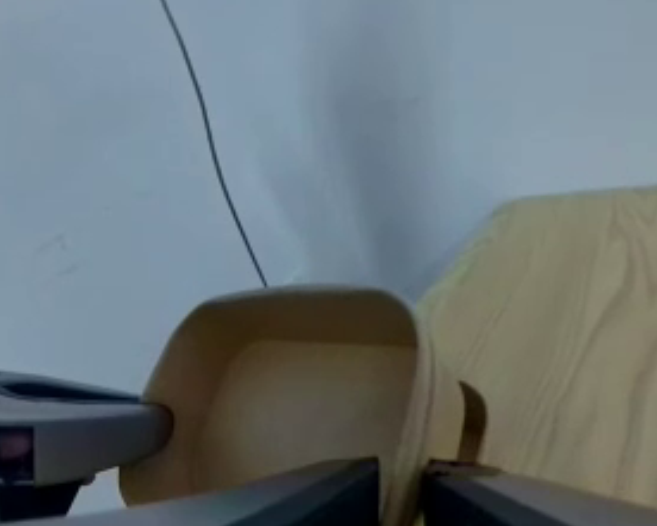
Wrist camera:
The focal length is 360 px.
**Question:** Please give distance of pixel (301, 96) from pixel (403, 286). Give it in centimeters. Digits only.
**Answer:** 38.3

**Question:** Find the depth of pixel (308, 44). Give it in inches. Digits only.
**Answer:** 20.2

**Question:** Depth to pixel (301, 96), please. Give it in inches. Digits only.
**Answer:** 23.0

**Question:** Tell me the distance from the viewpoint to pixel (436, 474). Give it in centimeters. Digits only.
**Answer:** 8.9

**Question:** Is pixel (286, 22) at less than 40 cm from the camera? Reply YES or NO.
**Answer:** NO.

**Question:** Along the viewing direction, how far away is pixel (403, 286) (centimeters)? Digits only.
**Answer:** 66.1

